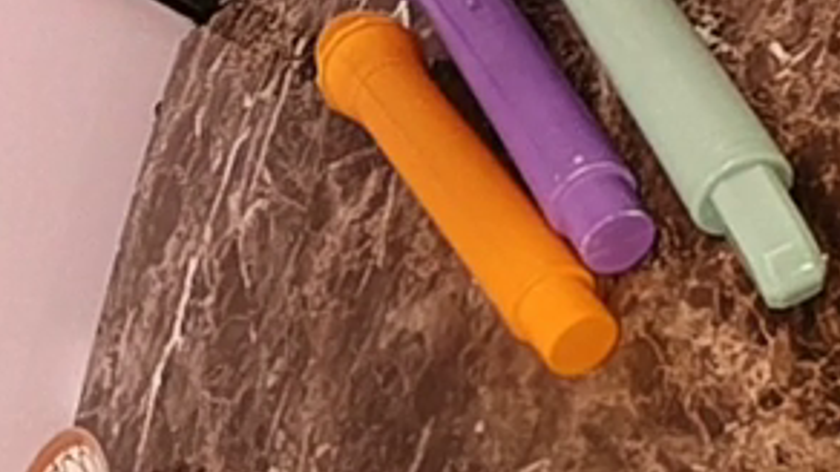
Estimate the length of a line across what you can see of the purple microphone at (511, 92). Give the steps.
Real size ~ 3.0 cm
Edge pixels: (485, 109), (555, 64)
Size in the image = sqrt((555 - 485)**2 + (109 - 64)**2) = 83 px
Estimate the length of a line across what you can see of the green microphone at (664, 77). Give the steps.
Real size ~ 3.2 cm
Edge pixels: (624, 105), (708, 49)
Size in the image = sqrt((708 - 624)**2 + (105 - 49)**2) = 101 px
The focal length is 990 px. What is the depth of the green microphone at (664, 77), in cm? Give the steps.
Depth = focal length * real size / size in the image = 990 * 3.2 / 101 = 31.4 cm
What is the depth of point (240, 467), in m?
0.455
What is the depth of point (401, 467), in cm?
36.7
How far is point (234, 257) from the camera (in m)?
0.537
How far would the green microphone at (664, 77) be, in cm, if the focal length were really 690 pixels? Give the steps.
Depth = focal length * real size / size in the image = 690 * 3.2 / 101 = 21.9 cm
